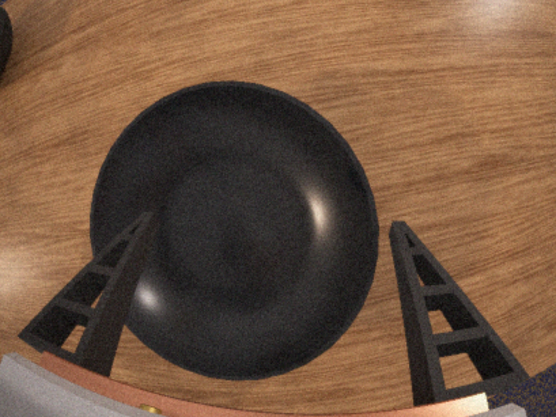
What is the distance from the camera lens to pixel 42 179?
0.21 metres

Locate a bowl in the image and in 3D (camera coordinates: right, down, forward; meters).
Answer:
[239,228], at (-0.023, 0.012, 0.182)

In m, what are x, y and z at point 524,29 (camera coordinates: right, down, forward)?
(0.205, -0.144, 0.157)

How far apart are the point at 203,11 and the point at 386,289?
23.6 cm

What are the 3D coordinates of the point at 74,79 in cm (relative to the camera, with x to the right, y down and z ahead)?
(-18.1, -10.3, 20.3)

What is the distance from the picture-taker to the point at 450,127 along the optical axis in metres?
0.17

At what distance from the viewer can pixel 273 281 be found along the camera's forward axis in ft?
0.59

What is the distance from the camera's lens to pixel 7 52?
20.0 centimetres

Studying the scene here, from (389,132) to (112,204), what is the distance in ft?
0.58

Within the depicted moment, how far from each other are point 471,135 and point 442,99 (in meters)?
0.03

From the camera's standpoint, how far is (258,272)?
0.593 feet

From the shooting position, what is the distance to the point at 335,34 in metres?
0.18

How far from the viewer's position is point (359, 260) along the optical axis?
147 mm

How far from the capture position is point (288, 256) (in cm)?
17.8

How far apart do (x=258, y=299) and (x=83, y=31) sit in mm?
272
